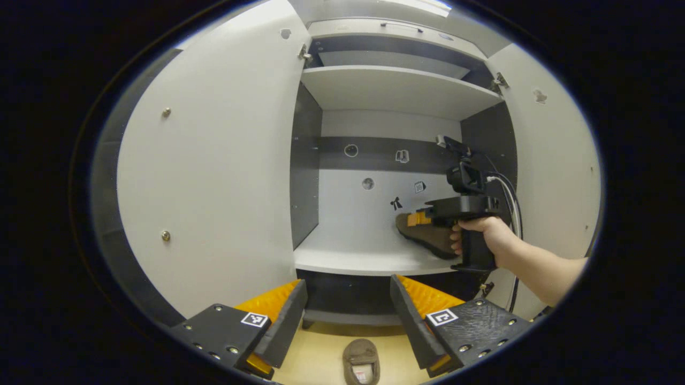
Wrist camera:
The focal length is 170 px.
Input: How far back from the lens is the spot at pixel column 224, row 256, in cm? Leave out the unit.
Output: 12.1
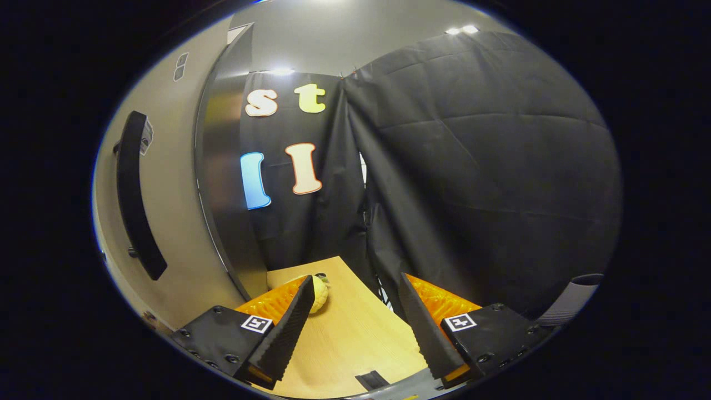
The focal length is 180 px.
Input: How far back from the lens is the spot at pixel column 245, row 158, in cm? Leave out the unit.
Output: 69.1
